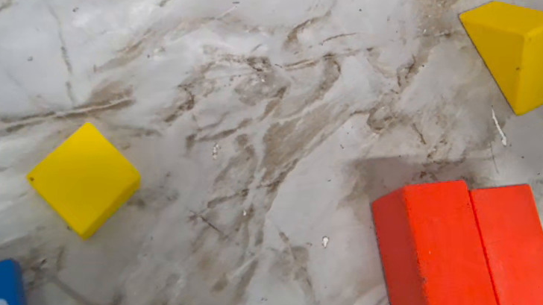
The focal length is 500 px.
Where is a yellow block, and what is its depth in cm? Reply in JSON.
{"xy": [517, 54], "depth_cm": 24.4}
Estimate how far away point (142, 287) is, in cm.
19.5
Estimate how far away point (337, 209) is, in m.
0.222
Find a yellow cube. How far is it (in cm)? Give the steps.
Position in the image: (83, 180)
Endpoints: (56, 149), (116, 211)
Size in the image = √((116 - 56)² + (211 - 149)²) = 86 px
Actual size ≈ 3.1 cm
Depth = focal length × actual size / size in the image = 500 × 3.1 / 86 = 18.0 cm
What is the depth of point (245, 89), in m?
0.230
